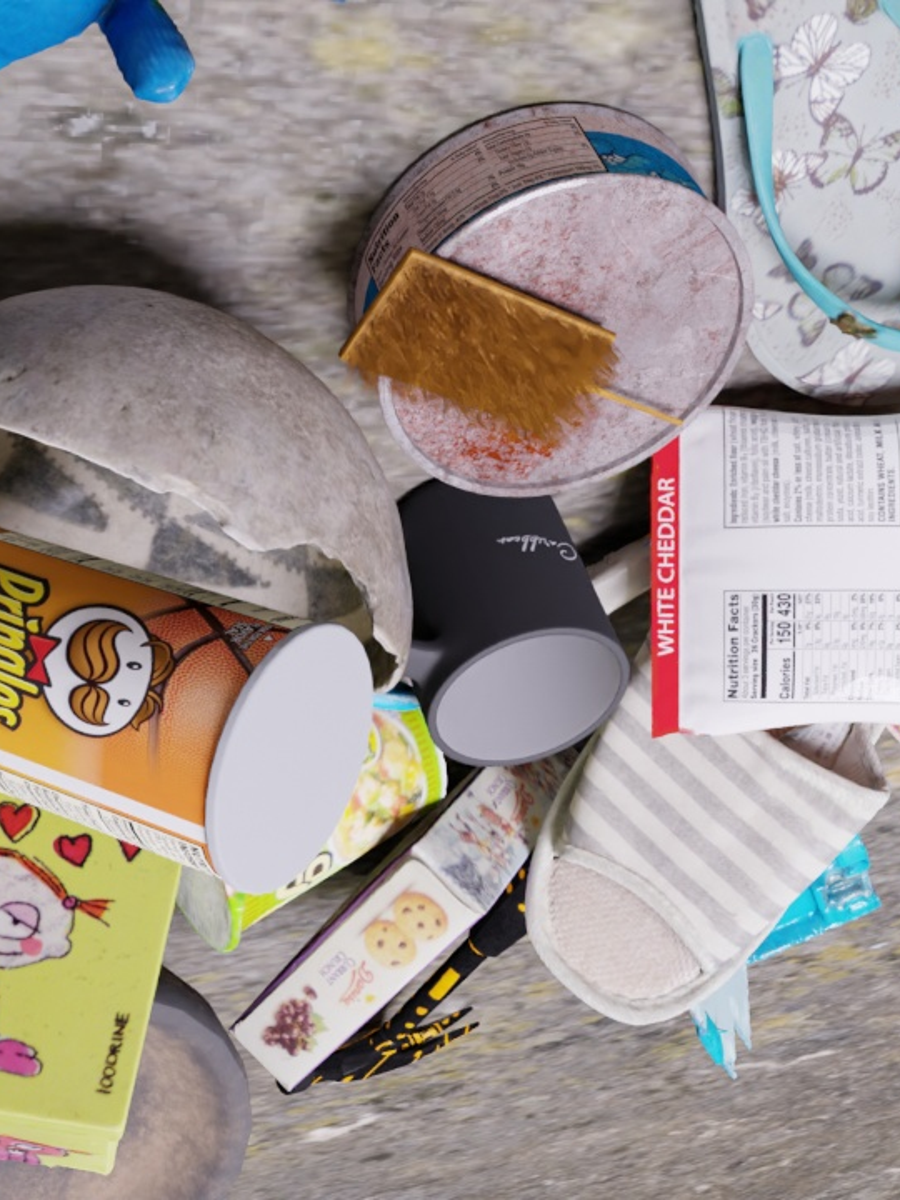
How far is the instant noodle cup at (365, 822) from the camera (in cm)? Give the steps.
Opposite edges: (200, 937), (428, 728)
True size: about 12.6 cm
Size in the image = sqrt((428 - 200)^2 + (937 - 728)^2) = 309 px
Focal length: about 1530 px
Depth = focal length * true size / size in the image = 1530 * 12.6 / 309 = 62.4 cm
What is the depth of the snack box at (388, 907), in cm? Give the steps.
Opposite edges: (566, 755), (261, 1065)
True size: about 19.6 cm
Size in the image = sqrt((566 - 261)^2 + (1065 - 755)^2) = 435 px
Depth = focal length * true size / size in the image = 1530 * 19.6 / 435 = 68.9 cm
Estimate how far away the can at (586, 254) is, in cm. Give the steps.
Opposite edges: (351, 300), (752, 300)
True size: about 13.6 cm
Size in the image = 752 - 351 = 401 px
Depth = focal length * true size / size in the image = 1530 * 13.6 / 401 = 51.9 cm
